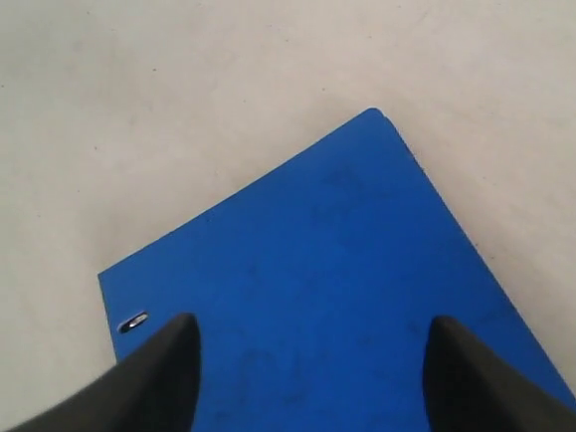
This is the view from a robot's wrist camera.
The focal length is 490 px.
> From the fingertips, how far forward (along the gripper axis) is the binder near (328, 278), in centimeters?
~6.8 cm
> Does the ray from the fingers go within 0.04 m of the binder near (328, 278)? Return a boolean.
true
